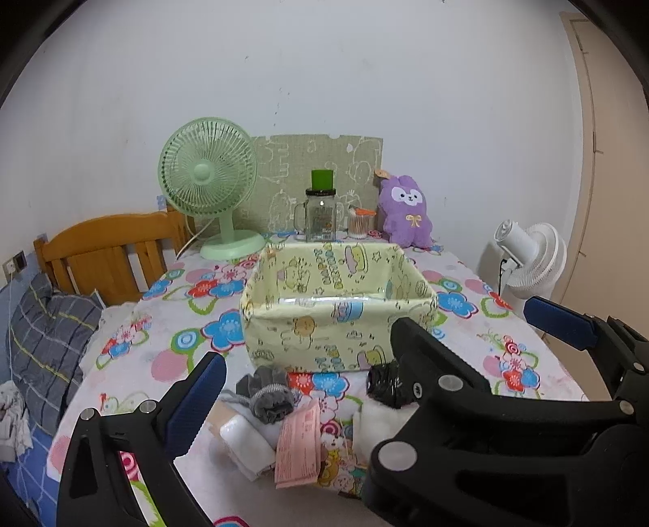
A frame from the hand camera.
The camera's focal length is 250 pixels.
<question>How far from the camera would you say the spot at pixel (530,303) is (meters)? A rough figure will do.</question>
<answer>0.12 m.</answer>
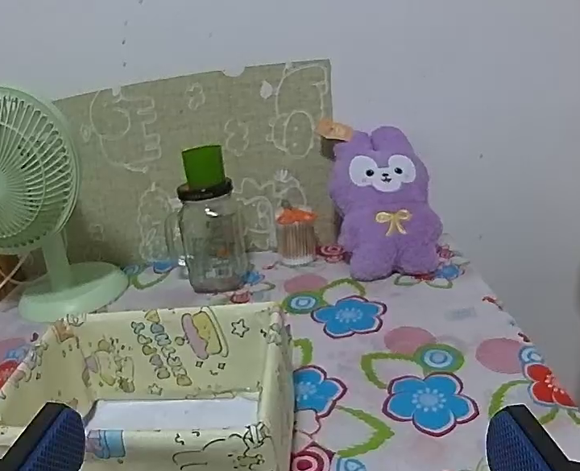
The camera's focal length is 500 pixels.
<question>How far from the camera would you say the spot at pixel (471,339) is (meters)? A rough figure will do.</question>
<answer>0.47 m.</answer>
